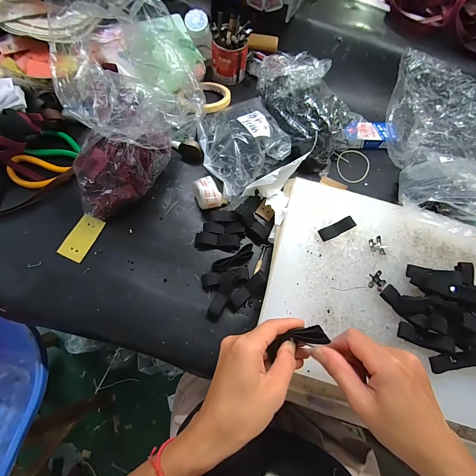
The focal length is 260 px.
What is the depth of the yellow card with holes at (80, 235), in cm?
36.9
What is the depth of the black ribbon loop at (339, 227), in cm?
36.1
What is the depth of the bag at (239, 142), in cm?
42.3
